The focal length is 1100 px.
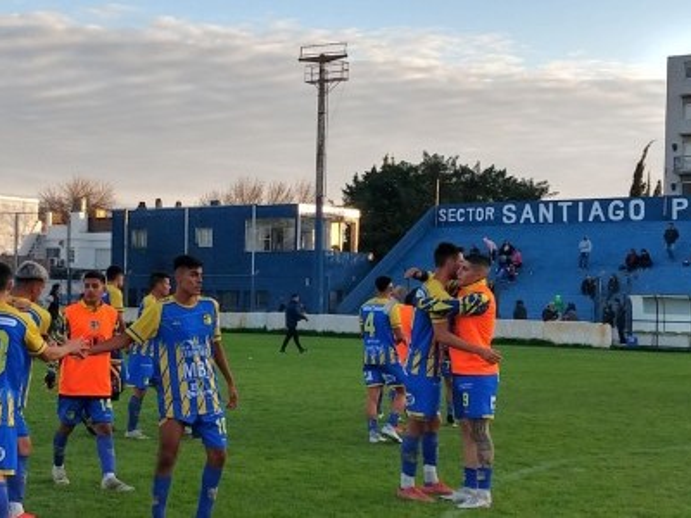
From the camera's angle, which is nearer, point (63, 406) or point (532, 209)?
point (63, 406)

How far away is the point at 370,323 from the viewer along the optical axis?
13439 millimetres

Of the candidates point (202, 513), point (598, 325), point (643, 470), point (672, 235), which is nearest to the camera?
point (202, 513)

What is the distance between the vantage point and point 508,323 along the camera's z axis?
43063 millimetres

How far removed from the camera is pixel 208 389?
26.1ft

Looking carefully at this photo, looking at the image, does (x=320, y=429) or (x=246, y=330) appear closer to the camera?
(x=320, y=429)

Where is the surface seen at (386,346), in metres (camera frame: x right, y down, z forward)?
(0.49, 1.06, 13.40)

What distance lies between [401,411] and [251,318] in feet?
114

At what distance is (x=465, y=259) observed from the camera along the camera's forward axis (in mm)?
9804

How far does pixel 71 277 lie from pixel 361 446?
47406 mm

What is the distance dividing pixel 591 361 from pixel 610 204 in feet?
80.7

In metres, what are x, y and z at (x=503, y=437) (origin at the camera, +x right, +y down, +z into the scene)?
(2.04, 2.32, 14.38)

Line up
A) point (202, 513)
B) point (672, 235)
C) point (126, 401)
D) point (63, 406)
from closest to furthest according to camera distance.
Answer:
1. point (202, 513)
2. point (63, 406)
3. point (126, 401)
4. point (672, 235)

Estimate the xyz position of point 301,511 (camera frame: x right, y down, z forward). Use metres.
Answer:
(-0.37, 2.14, 9.29)

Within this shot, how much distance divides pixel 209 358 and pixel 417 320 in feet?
8.72

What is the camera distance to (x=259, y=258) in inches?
2369

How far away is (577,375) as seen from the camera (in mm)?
26239

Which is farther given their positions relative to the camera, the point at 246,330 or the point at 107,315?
the point at 246,330

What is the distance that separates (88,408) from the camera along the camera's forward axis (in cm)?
1010

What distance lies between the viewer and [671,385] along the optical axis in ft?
78.0

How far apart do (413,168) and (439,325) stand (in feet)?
227

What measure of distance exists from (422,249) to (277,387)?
3756cm

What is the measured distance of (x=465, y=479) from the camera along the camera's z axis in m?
9.80
